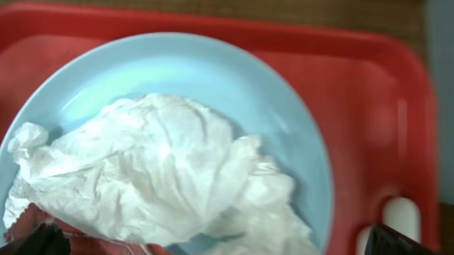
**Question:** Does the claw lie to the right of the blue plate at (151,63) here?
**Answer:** Yes

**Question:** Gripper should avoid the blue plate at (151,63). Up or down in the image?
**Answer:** Down

